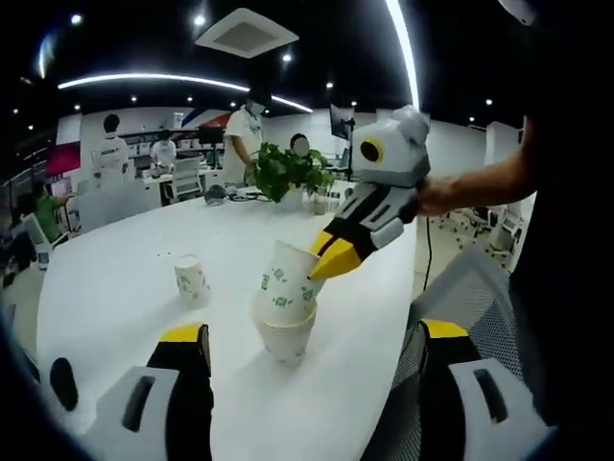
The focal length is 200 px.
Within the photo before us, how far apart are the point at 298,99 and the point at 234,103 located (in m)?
1.956

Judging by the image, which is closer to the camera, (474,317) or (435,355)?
(435,355)

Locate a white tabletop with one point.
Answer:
[125, 279]

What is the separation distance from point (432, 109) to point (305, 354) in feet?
20.301

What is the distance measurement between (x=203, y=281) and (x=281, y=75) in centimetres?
485.7

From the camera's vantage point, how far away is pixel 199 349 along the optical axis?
2.76 inches

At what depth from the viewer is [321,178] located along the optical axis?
0.840 meters

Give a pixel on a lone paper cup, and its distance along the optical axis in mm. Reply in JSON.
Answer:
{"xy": [192, 279], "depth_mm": 299}

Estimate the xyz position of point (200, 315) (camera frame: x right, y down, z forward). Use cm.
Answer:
(-19.6, 15.2, 29.9)

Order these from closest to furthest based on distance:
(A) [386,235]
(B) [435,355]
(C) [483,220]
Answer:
(B) [435,355]
(A) [386,235]
(C) [483,220]

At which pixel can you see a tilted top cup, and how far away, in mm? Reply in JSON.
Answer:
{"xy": [286, 282], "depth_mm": 190}

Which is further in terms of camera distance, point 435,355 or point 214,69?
point 214,69

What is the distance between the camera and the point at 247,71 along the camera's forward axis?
3.179m

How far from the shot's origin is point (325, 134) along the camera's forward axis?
5644mm

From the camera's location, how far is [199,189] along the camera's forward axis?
277.6 centimetres

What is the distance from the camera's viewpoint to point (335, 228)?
0.692 ft

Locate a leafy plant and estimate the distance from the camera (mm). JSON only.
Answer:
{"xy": [288, 170], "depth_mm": 805}

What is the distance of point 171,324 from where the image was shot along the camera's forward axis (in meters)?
0.262

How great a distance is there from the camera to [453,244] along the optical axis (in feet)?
8.761

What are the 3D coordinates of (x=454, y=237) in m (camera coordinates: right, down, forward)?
(2.530, 0.137, 2.959)

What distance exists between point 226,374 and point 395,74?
15.690 ft
